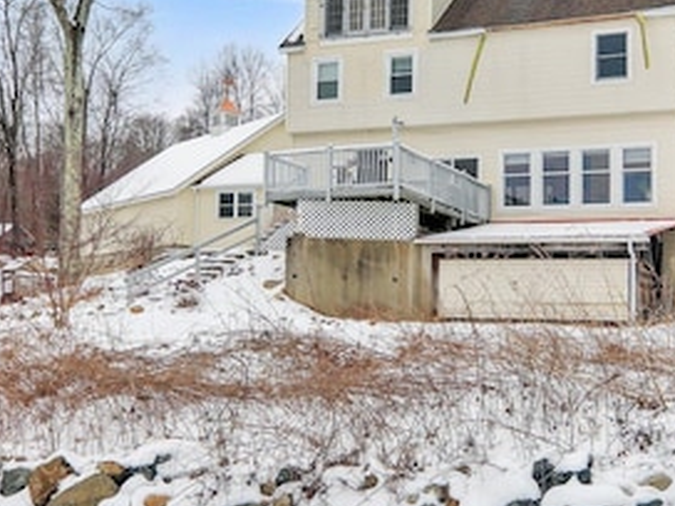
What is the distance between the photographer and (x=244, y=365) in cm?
1001

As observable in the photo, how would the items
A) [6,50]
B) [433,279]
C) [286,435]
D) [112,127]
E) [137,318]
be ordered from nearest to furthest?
[286,435]
[137,318]
[433,279]
[6,50]
[112,127]

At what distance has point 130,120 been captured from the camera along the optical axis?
5389 centimetres

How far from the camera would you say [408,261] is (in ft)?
74.0

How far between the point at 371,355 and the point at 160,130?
5205 cm

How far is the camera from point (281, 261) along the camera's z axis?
82.9 ft

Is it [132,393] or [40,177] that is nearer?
[132,393]

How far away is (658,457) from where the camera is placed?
751cm

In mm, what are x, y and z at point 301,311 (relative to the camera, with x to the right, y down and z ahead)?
(-641, 1055, 20582)

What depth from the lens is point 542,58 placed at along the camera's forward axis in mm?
23549

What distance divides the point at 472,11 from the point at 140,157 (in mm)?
33349

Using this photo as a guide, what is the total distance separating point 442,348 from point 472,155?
15322mm

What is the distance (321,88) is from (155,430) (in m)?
18.4

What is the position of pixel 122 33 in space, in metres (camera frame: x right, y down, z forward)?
(-8.76, -9.01, 45.61)

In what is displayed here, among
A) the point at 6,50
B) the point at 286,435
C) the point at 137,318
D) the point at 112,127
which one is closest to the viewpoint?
the point at 286,435

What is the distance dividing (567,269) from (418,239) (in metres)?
3.10

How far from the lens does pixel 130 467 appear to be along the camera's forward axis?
27.0ft

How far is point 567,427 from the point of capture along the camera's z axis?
813 cm

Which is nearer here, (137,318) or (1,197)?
(137,318)

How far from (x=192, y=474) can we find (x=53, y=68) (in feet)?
127

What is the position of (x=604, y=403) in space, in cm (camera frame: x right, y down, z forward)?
(204, 114, 841)

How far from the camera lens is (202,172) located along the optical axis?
1274 inches

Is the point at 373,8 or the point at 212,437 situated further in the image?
the point at 373,8
